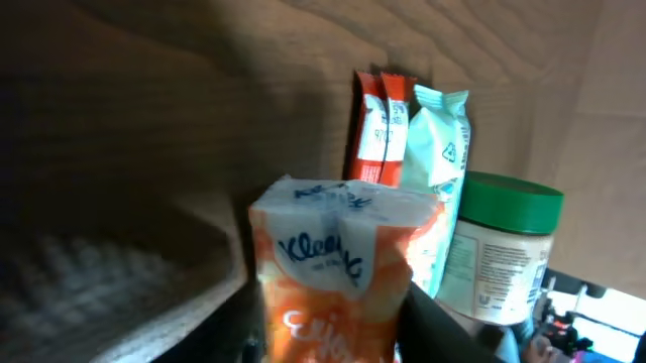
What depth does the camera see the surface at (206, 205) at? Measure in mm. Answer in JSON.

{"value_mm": 89}

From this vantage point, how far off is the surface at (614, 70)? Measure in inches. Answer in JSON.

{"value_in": 26.5}

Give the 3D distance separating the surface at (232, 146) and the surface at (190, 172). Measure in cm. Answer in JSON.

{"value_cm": 1.4}

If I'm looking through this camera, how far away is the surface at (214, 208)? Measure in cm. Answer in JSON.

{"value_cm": 9.1}

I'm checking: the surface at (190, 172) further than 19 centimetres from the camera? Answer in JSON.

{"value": false}

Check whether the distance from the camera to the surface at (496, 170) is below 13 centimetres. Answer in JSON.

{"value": false}

